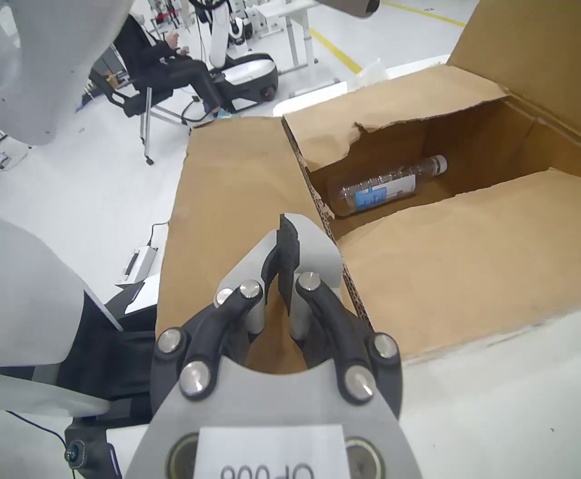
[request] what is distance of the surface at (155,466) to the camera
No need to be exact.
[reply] 4 cm
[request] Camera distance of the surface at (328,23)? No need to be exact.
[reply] 315 cm
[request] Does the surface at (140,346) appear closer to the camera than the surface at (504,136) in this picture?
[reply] No
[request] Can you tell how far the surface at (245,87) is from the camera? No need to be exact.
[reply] 195 cm
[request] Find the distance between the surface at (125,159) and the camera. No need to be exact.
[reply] 213 cm
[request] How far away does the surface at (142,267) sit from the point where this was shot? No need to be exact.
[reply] 119 cm
